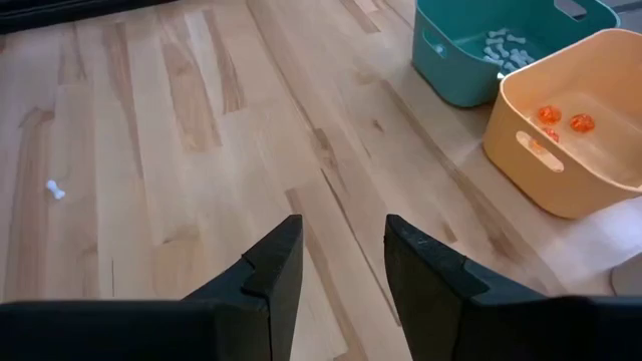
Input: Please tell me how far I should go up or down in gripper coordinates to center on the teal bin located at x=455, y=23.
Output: up 10 cm
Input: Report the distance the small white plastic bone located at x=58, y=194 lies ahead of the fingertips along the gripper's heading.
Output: approximately 20 cm
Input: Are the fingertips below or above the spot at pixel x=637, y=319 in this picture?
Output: above
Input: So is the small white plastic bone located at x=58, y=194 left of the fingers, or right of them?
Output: left
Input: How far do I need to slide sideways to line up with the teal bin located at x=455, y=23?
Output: right 17 cm
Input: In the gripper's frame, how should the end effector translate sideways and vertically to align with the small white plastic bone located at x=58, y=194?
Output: left 27 cm and down 7 cm
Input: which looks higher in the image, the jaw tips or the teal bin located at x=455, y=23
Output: the teal bin located at x=455, y=23
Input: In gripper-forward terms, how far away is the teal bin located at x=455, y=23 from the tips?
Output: approximately 39 cm
